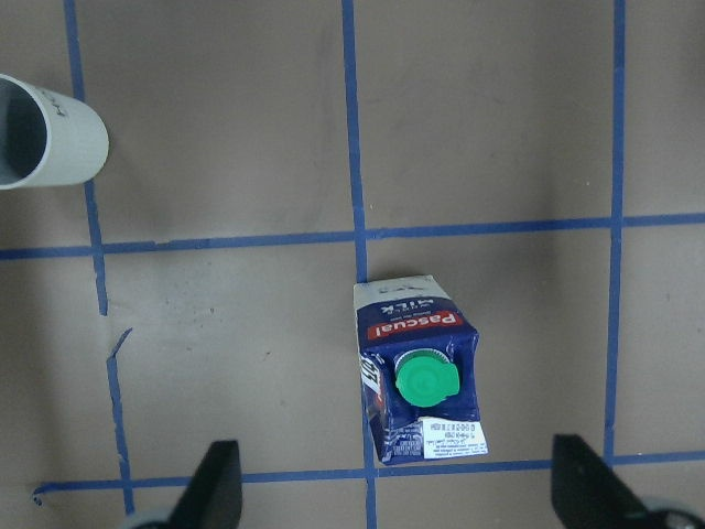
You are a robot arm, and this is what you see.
Please state the horizontal and vertical adjustment that aligns the gripper's axis with the cup. Give it in cm. Just the number. Use signs: + is right and up.
[-23.3, +12.8]

How far in the gripper's pointing direction does the cup lie beyond the fingertips (cm)? Just the number.
22.6

